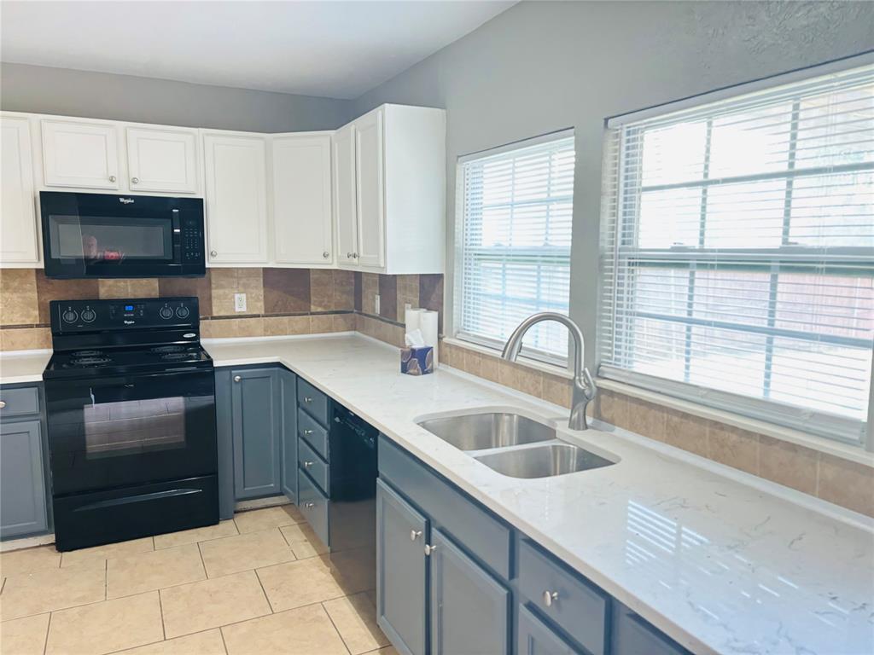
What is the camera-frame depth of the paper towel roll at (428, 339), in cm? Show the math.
Edges: (431, 310), (431, 367)
Real size across the line of sight ≈ 27.5 cm
Apparent size = 367 − 310 = 57 px
Focal length ≈ 640 px
Distance = focal length × real size / apparent size = 640 × 27.5 / 57 = 308.8 cm
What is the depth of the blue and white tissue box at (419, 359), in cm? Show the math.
Edges: (400, 361), (433, 361)
Real size across the line of sight ≈ 15.8 cm
Apparent size = 433 − 400 = 33 px
Distance = focal length × real size / apparent size = 640 × 15.8 / 33 = 306.4 cm
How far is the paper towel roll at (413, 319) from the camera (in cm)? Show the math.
Edges: (411, 307), (411, 331)
Real size across the line of sight ≈ 11.6 cm
Apparent size = 331 − 307 = 24 px
Distance = focal length × real size / apparent size = 640 × 11.6 / 24 = 309.3 cm
